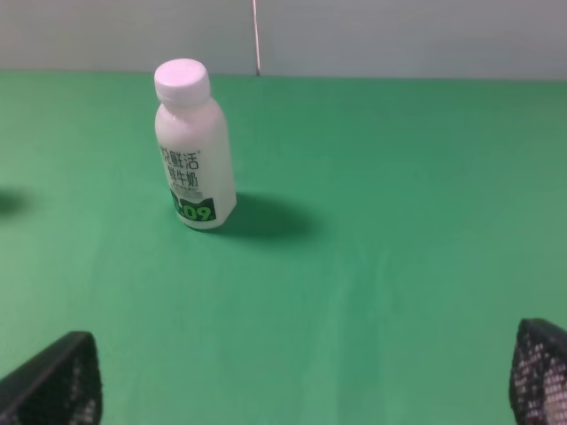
Is the green cloth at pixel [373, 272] leftwards compared to the claw? Return a boolean.
false
Distance from the jaw tips to the green cloth along the approach axis? Use cm. Roughly is fine. Leave out the unit.
31
